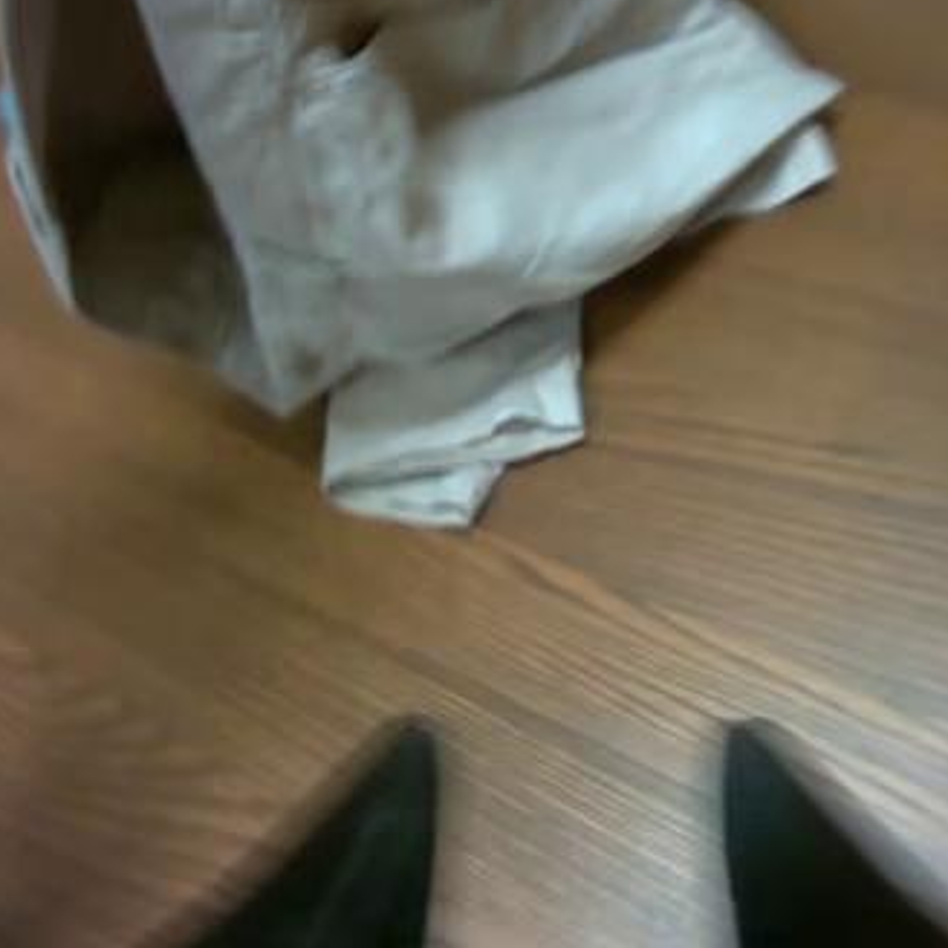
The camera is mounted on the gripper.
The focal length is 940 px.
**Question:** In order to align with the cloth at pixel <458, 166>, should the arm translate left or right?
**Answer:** left

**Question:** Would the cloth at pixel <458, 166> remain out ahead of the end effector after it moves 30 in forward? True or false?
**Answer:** false

